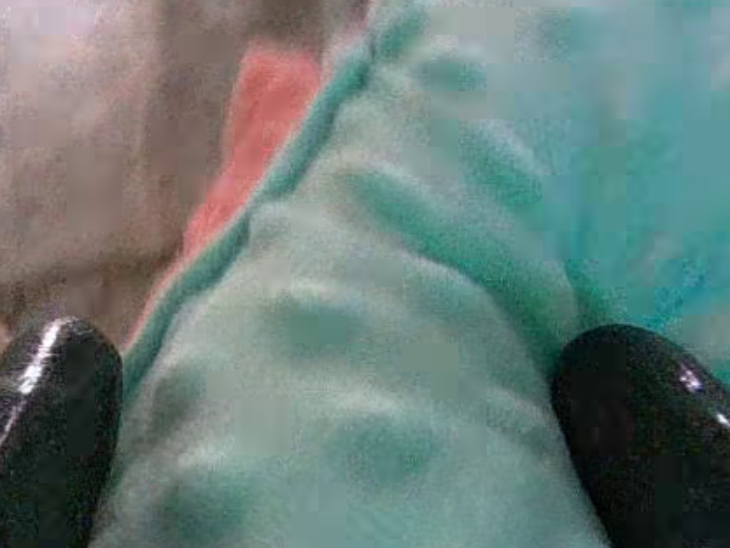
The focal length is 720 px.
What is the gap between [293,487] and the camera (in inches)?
2.86

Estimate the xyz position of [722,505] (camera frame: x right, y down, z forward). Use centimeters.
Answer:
(3.4, 2.2, 7.0)

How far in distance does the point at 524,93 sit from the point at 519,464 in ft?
0.194

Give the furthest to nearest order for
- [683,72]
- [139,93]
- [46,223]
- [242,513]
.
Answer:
[139,93]
[46,223]
[683,72]
[242,513]

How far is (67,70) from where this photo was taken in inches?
23.30

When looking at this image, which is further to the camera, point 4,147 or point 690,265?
point 4,147

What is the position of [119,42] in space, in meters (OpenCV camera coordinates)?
(-0.221, -0.208, 0.639)

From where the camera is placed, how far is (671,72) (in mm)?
121

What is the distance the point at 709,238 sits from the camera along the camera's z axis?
0.367 ft

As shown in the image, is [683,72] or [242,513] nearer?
[242,513]

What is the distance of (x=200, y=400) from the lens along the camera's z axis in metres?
0.084

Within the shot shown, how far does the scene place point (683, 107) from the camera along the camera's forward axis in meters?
0.119

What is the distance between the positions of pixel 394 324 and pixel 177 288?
3.6 centimetres

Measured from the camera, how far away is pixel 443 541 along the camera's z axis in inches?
2.82

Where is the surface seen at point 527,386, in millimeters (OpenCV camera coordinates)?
(21, 15, 96)

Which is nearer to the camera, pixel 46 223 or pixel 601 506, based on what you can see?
pixel 601 506

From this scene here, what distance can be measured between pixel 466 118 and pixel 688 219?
0.037m

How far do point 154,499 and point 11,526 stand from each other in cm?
1.8

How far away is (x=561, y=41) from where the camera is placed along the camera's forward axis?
0.395 feet

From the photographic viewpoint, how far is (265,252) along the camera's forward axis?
102mm

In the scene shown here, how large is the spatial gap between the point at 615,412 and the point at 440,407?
20 millimetres

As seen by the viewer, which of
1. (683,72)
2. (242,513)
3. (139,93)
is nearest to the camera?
(242,513)

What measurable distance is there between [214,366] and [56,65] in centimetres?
58.6
